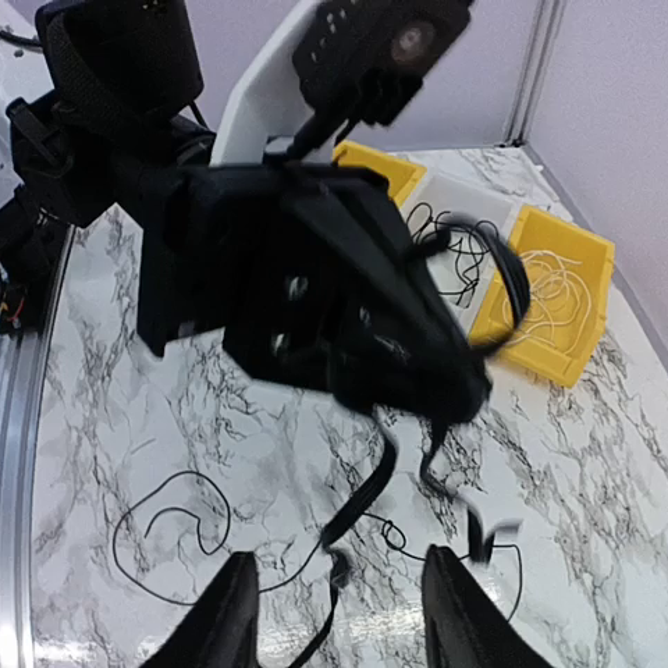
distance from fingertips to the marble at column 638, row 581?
approx 416 mm
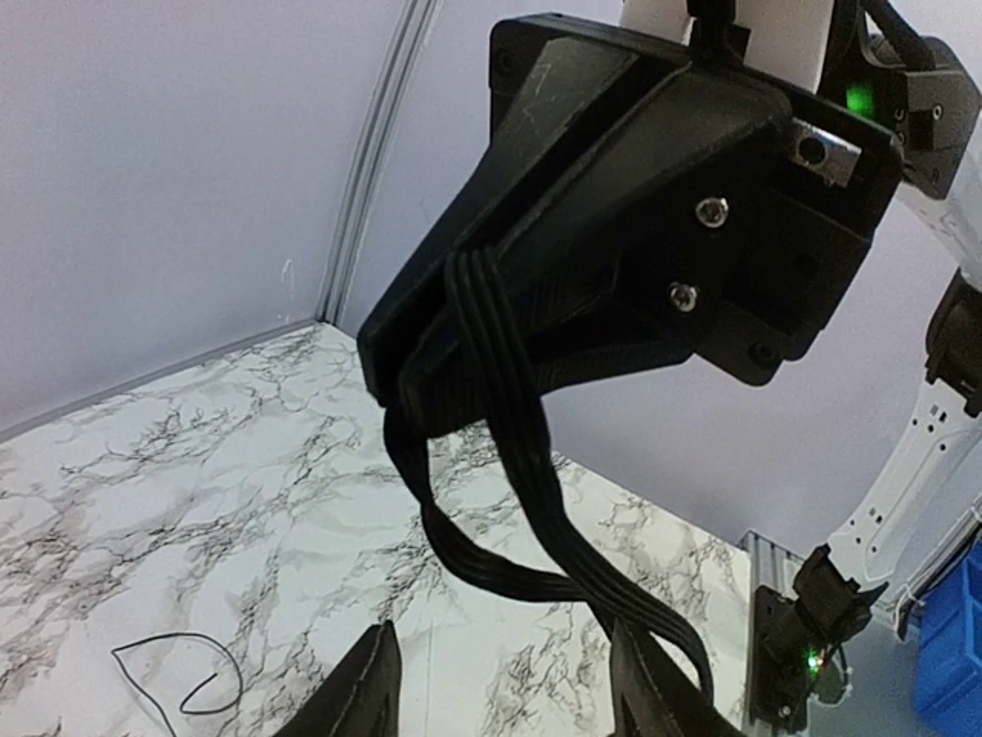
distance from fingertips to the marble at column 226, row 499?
approx 407 mm
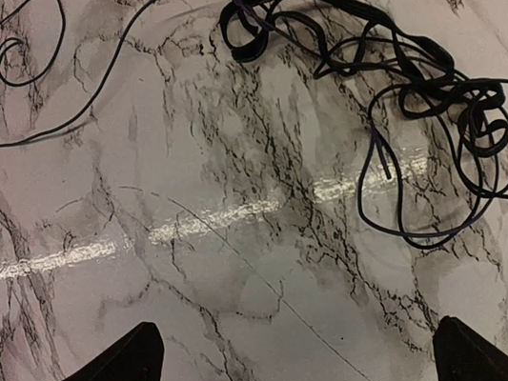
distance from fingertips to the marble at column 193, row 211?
approx 89 mm
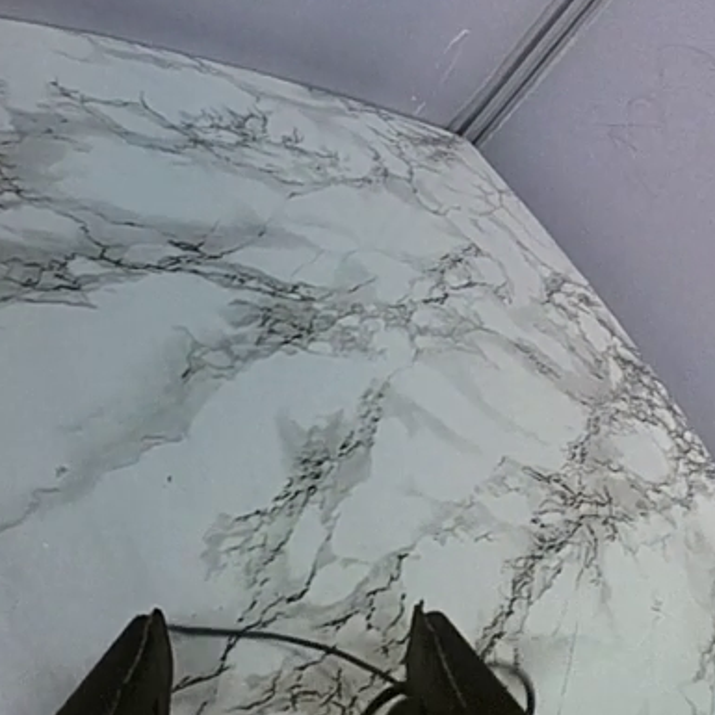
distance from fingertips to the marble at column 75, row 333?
approx 140 mm
